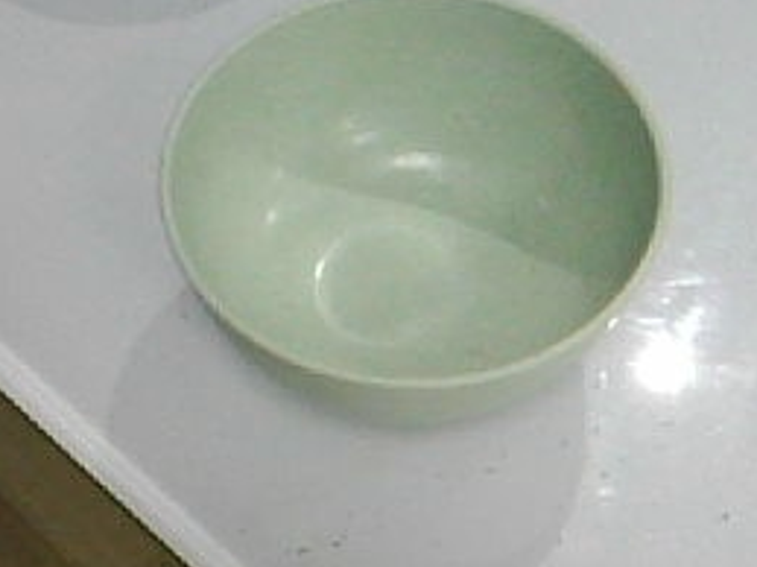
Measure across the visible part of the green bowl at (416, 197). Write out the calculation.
True size ~ 12.0 cm
Edges: (259, 345), (569, 35)
Size in the image = sqrt((569 - 259)**2 + (345 - 35)**2) = 438 px
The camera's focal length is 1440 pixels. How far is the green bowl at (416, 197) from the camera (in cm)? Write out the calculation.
Distance from the camera = focal length * true size / size in the image = 1440 * 12.0 / 438 = 39.5 cm
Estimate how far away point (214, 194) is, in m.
0.396
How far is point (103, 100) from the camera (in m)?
0.468
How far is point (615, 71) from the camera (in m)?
0.385
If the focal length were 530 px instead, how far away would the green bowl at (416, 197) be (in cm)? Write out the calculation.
Distance from the camera = focal length * true size / size in the image = 530 * 12.0 / 438 = 14.5 cm
